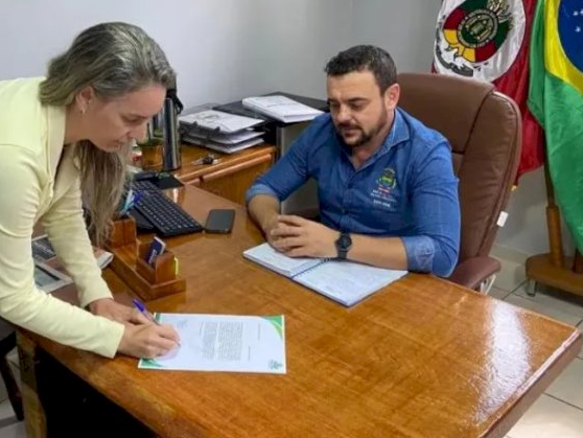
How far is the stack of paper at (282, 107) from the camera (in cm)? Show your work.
Opposite edges: (241, 101), (323, 113)
True span parallel to the image plane: about 34.4 cm
Span in the image = sqrt((323 - 241)^2 + (113 - 101)^2) = 83 px
Focal length: about 640 px
Distance from the camera = focal length * true span / span in the image = 640 * 34.4 / 83 = 265.3 cm
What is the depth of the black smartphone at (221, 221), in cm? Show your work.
Opposite edges: (205, 221), (234, 221)
True span parallel to the image plane: about 7.8 cm
Span in the image = 234 - 205 = 29 px
Distance from the camera = focal length * true span / span in the image = 640 * 7.8 / 29 = 172.1 cm
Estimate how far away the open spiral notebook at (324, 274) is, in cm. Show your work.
Opposite edges: (243, 251), (393, 282)
True span parallel to the image plane: about 34.9 cm
Span in the image = sqrt((393 - 243)^2 + (282 - 251)^2) = 153 px
Distance from the camera = focal length * true span / span in the image = 640 * 34.9 / 153 = 146.0 cm
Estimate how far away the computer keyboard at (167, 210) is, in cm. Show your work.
Opposite edges: (136, 190), (190, 234)
True span parallel to the image plane: about 18.6 cm
Span in the image = sqrt((190 - 136)^2 + (234 - 190)^2) = 70 px
Distance from the camera = focal length * true span / span in the image = 640 * 18.6 / 70 = 170.1 cm
